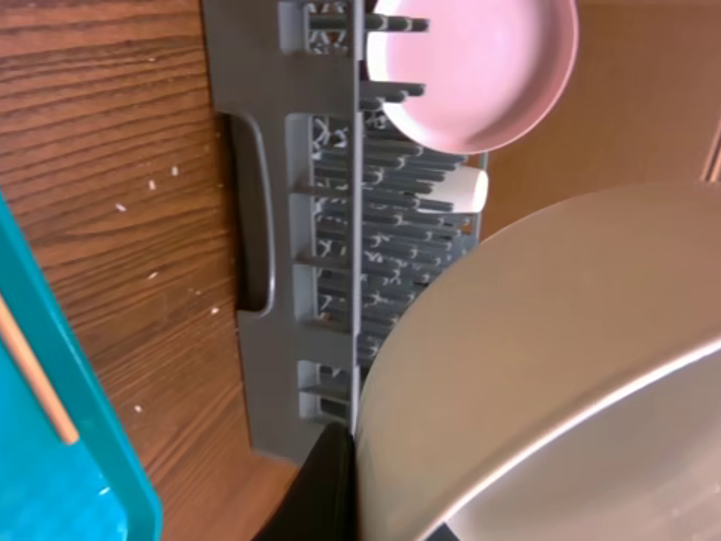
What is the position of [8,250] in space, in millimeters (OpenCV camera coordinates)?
(-147, -8, 201)

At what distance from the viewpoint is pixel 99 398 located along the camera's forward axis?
0.846 ft

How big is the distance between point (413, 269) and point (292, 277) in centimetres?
20.6

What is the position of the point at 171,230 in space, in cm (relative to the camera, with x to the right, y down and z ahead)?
(-12.0, -2.5, 30.9)

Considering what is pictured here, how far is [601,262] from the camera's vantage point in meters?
0.066

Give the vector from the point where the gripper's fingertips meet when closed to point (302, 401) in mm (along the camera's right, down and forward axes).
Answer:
(-46, 74, 306)

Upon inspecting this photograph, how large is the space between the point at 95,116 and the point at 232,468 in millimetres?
308

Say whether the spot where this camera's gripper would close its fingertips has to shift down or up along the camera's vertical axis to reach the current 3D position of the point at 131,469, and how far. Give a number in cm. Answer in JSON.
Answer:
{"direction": "down", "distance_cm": 8.6}

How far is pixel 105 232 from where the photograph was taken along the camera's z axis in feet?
0.863

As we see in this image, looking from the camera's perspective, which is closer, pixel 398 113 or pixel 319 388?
pixel 319 388

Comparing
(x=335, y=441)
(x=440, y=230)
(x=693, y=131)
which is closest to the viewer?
(x=335, y=441)

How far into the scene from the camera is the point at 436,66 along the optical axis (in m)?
0.447

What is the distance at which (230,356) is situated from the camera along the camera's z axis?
0.392 m

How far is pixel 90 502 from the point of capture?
28.1 cm

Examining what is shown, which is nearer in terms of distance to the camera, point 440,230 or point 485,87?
point 485,87

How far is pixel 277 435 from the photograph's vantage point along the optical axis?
16.92 inches

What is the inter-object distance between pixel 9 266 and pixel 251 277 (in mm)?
187

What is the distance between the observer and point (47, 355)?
233 mm

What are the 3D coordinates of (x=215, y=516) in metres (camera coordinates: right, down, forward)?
(-0.123, 0.209, 0.411)

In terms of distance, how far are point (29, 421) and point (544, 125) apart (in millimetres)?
865

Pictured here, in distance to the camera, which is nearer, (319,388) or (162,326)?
(162,326)

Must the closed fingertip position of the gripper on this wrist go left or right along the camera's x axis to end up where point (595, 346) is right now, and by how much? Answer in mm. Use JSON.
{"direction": "right", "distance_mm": 28}

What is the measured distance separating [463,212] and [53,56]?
1.617ft

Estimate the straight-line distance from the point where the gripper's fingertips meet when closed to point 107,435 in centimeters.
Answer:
23.3

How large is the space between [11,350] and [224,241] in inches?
6.41

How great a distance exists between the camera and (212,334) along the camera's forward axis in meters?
0.366

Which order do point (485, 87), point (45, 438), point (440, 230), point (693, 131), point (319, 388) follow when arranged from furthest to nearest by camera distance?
point (693, 131) > point (440, 230) > point (485, 87) > point (319, 388) > point (45, 438)
